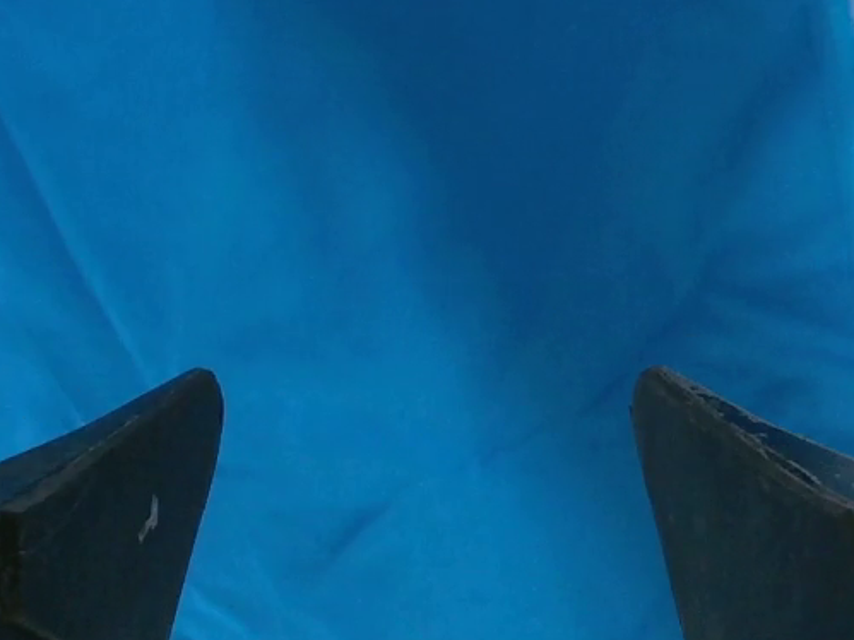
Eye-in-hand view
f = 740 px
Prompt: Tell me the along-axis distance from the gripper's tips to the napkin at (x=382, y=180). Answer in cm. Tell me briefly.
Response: Still 7.6 centimetres.

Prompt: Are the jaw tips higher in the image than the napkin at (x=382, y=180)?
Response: No.

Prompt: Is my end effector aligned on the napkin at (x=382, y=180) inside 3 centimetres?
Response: Yes.

